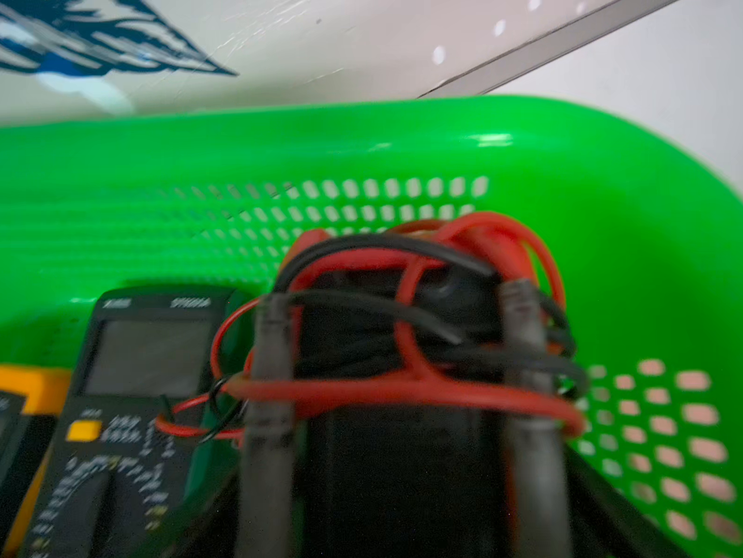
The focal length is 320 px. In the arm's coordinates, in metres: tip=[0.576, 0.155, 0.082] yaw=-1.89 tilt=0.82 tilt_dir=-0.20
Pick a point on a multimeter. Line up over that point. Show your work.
Multimeter: at (124, 472)
Going straight down, the gripper lands at: (417, 441)
Gap right in the picture ≈ -0.127 m
Gap up in the picture ≈ -0.014 m
Picture right, in the arm's axes = (cos(yaw), sin(yaw)) = (cos(-1.89), sin(-1.89)) = (-0.314, -0.949)
Picture up, in the arm's axes = (-sin(yaw), cos(yaw)) = (0.949, -0.314)
Move = gap right * picture right + gap up * picture up = -0.127 * (-0.314, -0.949) + (-0.014) * (0.949, -0.314) = (0.027, 0.125) m
Goal = tip + move = (0.576, 0.155) + (0.027, 0.125) = (0.603, 0.280) m
Distance to move = sqrt(0.027^2 + 0.125^2) = 0.128 m
Lined up before moving (within 0.02 m)? 0.128 >= 0.02, so no
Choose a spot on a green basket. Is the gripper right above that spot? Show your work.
Green basket: at (89, 208)
Going straight down, the gripper lands at: (417, 441)
Gap right in the picture ≈ -0.126 m
Gap up in the picture ≈ 0.081 m
Picture right, in the arm's axes = (cos(yaw), sin(yaw)) = (cos(-1.89), sin(-1.89)) = (-0.314, -0.949)
Picture up, in the arm's axes = (-sin(yaw), cos(yaw)) = (0.949, -0.314)
Move = gap right * picture right + gap up * picture up = -0.126 * (-0.314, -0.949) + 0.081 * (0.949, -0.314) = (0.116, 0.094) m
Goal = tip + move = (0.576, 0.155) + (0.116, 0.094) = (0.692, 0.249) m
Distance to move = sqrt(0.116^2 + 0.094^2) = 0.149 m
Lined up (within 0.02 m)? 0.149 >= 0.02, so no
